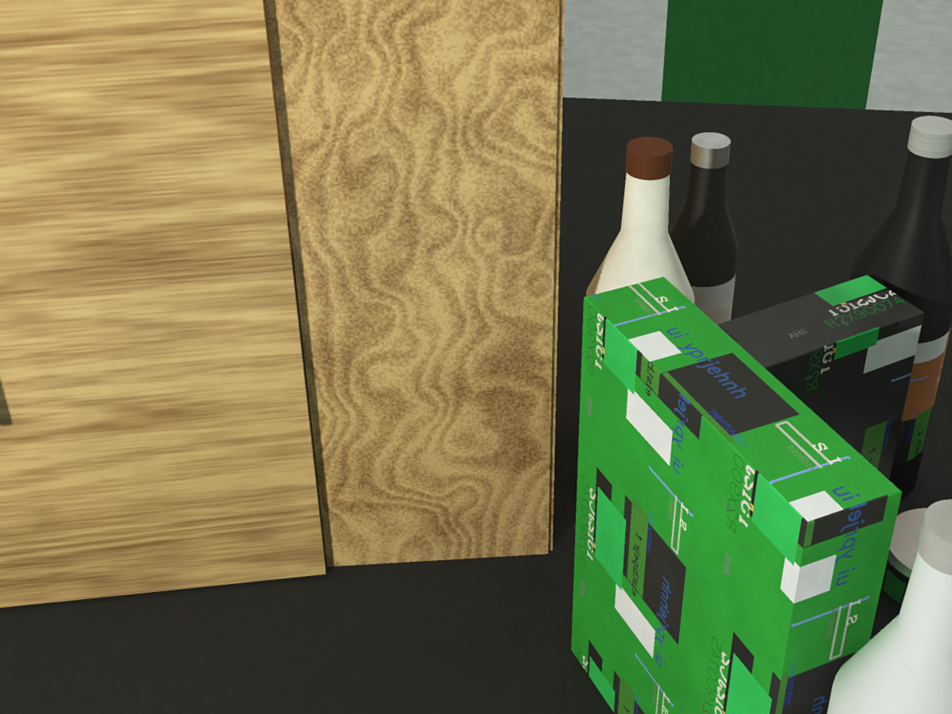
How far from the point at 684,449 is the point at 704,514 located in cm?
3.4

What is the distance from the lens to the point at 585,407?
2.550 feet

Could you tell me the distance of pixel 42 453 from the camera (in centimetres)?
87.1

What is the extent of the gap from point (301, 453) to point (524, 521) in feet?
0.578

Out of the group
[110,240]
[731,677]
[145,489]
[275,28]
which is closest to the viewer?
[731,677]

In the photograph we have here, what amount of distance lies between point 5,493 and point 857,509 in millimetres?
569

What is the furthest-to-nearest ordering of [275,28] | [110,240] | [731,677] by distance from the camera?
1. [110,240]
2. [275,28]
3. [731,677]

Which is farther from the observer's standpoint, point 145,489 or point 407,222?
point 145,489

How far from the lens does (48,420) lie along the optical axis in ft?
2.811

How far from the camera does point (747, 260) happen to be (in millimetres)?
1331

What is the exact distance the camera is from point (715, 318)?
109.2 cm

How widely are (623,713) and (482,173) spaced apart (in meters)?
0.354

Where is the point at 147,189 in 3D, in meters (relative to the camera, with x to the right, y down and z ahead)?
(-0.193, -0.099, 0.775)

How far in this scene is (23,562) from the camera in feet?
3.021

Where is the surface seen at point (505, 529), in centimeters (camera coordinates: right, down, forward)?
(2.2, 12.6, 96.6)

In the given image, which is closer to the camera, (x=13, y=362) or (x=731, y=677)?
(x=731, y=677)

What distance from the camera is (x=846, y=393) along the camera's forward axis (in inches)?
34.67

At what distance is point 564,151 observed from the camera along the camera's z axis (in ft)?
5.063

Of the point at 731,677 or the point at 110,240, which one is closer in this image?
the point at 731,677

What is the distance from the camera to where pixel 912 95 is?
3784 mm

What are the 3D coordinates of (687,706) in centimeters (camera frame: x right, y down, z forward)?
(12.0, 19.8, 74.9)

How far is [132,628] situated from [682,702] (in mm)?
399

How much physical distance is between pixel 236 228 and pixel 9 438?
0.710ft
